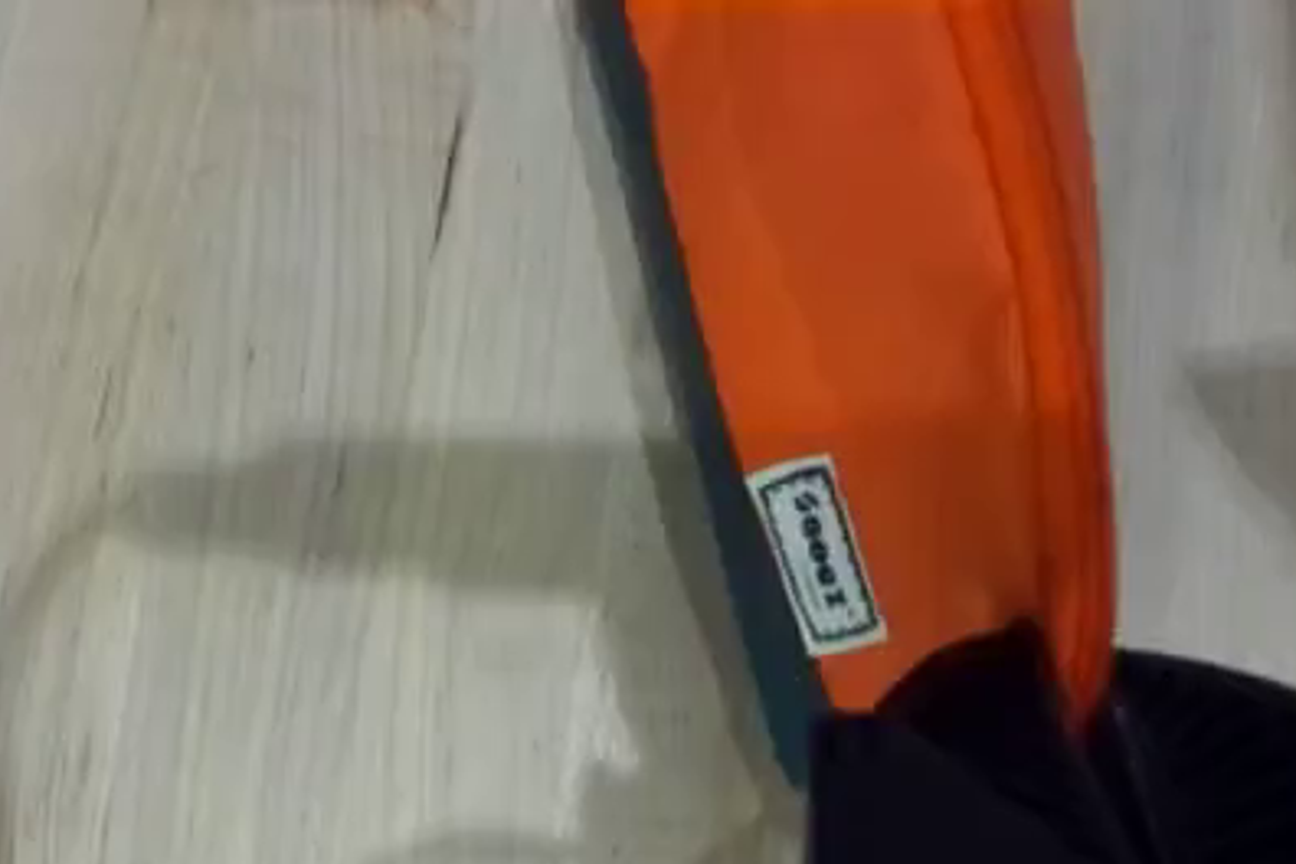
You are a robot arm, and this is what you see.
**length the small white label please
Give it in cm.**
Approximately 3.4cm

